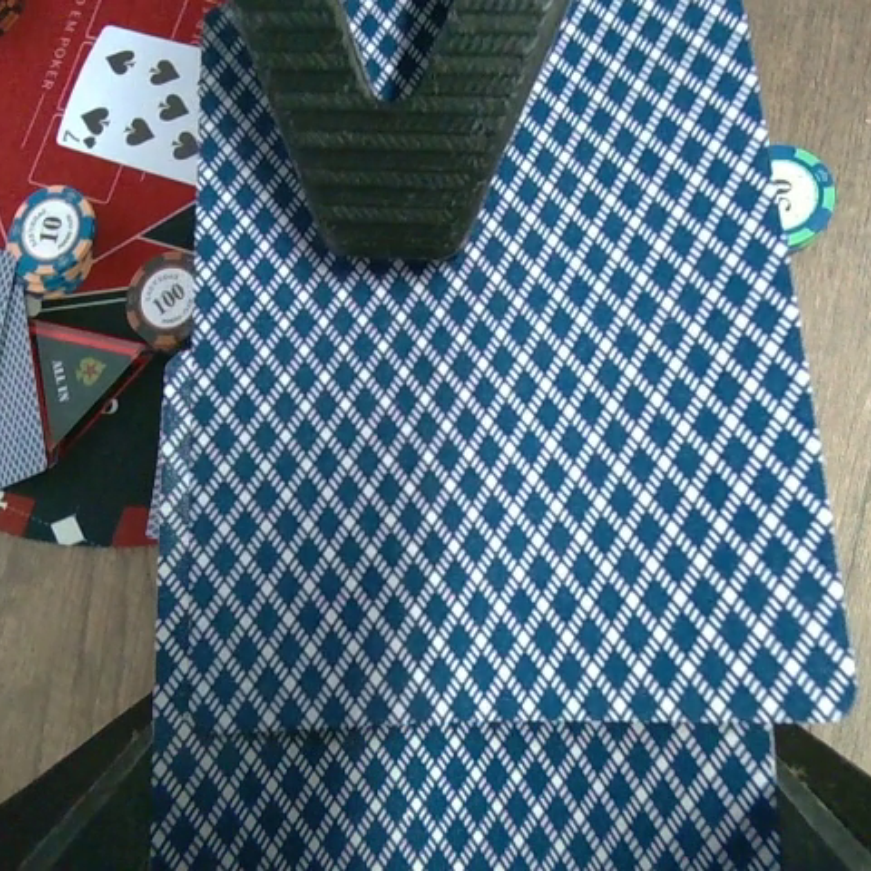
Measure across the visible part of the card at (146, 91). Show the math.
Physical size ≈ 6.1 cm
Edge pixels: (125, 163), (162, 38)
Size in pixels = √((162 − 125)² + (163 − 38)²) = 130 px
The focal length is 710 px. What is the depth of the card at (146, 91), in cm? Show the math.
Depth = focal length × physical size ÷ size in pixels = 710 × 6.1 ÷ 130 = 33.3 cm
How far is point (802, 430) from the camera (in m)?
0.067
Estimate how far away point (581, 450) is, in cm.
6.9
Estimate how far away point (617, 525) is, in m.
0.067
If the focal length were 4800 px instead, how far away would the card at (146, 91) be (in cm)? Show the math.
Depth = focal length × physical size ÷ size in pixels = 4800 × 6.1 ÷ 130 = 225.2 cm
